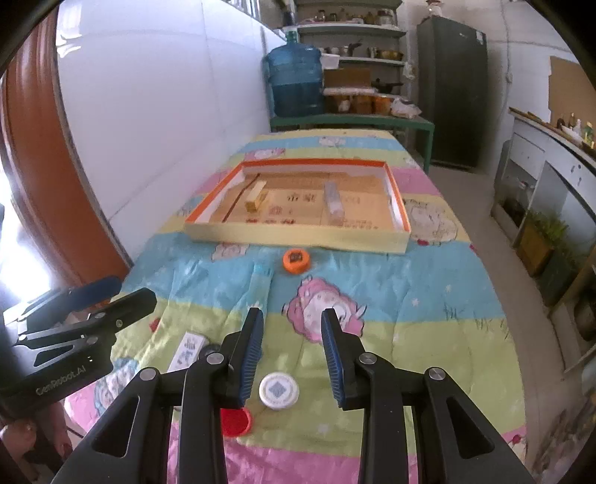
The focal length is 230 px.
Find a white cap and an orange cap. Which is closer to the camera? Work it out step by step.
White cap: pixel (279, 391), depth ~ 15.1 cm
Orange cap: pixel (297, 261), depth ~ 25.6 cm
Comparison: 15.1 < 25.6
Closer to the camera: white cap
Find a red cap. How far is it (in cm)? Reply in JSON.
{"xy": [235, 421], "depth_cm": 14.0}
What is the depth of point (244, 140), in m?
0.71
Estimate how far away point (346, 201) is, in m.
0.34
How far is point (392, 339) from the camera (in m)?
0.18
